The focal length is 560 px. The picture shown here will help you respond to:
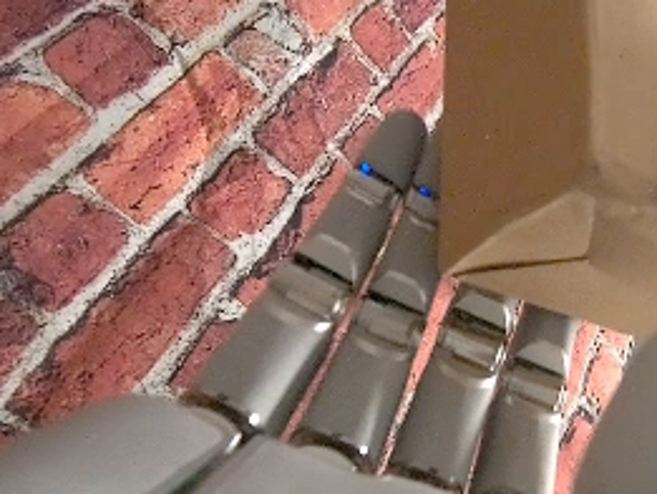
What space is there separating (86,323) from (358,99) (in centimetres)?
35.4

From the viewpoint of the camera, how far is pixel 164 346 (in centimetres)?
50.1

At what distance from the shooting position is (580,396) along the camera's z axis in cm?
65.6

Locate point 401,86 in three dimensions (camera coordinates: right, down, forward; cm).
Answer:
(9.7, -18.0, 72.9)

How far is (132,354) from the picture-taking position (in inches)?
19.36

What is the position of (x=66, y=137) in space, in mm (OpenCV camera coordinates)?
(-190, -72, 535)

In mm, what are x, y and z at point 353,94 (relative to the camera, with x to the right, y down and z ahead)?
(37, -156, 682)

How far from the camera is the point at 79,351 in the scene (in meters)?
0.484

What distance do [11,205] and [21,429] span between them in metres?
0.151

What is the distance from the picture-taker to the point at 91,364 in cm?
48.1

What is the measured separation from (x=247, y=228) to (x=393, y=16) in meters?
0.358

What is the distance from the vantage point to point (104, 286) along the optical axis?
50.8 cm

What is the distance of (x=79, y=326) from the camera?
1.617ft

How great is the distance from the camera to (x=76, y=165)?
531 millimetres

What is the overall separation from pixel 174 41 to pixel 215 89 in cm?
4.7

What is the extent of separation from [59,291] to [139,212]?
84 millimetres

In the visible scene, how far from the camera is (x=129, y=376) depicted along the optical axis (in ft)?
1.588
